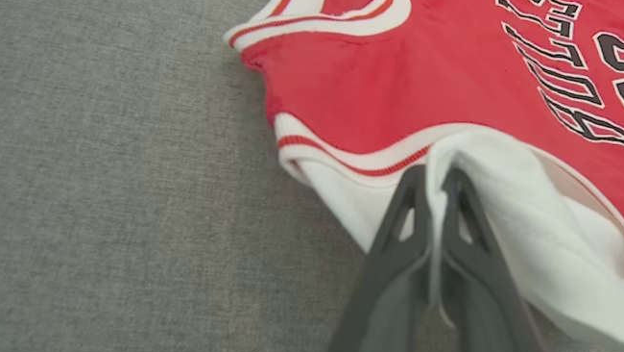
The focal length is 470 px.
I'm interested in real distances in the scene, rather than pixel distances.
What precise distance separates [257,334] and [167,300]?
0.088 ft

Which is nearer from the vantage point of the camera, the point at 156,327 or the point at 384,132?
the point at 156,327

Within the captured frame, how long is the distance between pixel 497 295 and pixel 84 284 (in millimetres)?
116

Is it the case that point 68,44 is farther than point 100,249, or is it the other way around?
point 68,44

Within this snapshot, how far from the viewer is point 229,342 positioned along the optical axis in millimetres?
141

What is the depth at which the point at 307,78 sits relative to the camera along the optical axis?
0.174 meters

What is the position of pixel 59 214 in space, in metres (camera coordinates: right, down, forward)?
(-0.070, 0.011, 0.151)

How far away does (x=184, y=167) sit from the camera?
0.165 metres

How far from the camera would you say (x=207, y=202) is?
6.31 inches

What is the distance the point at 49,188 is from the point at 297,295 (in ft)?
0.257

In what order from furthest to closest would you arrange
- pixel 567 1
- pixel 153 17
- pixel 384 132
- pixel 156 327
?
pixel 567 1 → pixel 153 17 → pixel 384 132 → pixel 156 327

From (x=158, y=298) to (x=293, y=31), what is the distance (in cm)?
10.9

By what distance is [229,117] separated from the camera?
0.586 ft

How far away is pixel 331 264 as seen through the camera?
156 millimetres

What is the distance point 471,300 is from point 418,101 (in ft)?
0.402

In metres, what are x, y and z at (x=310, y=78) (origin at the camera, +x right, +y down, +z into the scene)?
(0.000, -0.036, 0.175)

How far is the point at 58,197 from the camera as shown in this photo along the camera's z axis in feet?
0.504

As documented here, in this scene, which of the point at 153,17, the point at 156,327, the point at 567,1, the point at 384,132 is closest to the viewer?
the point at 156,327

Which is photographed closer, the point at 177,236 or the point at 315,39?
the point at 177,236

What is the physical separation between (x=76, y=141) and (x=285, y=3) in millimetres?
105

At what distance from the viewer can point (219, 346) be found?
0.140 metres

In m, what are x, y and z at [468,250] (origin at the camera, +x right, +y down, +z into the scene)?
(0.026, 0.013, 0.076)

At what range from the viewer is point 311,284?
0.152 m
